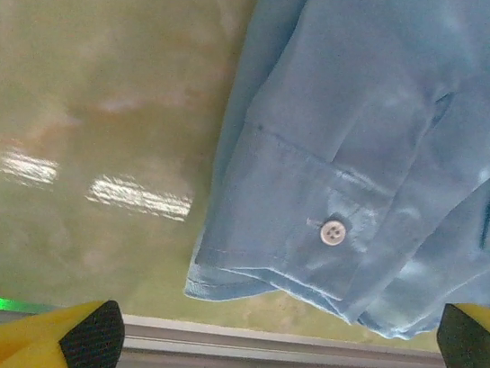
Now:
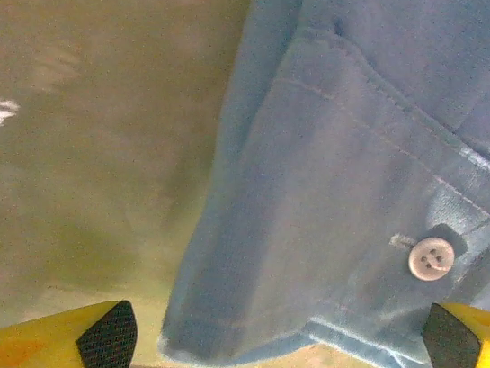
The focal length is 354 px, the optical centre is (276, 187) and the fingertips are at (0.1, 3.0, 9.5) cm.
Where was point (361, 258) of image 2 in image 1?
[291, 232]
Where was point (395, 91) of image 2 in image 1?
[294, 147]
